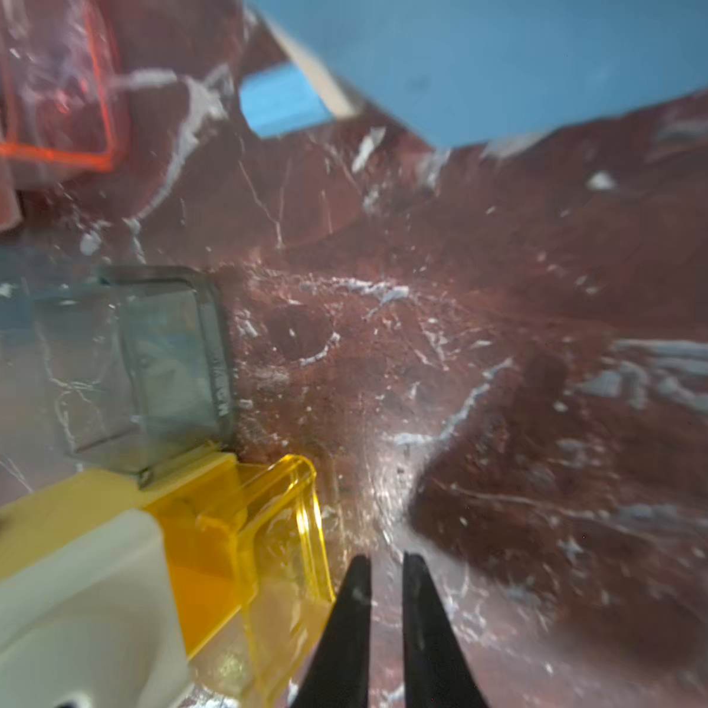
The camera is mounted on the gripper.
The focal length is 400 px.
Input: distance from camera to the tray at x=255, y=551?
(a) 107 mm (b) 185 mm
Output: (a) 107 mm
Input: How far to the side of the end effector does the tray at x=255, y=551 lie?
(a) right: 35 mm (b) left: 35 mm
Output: (b) left: 35 mm
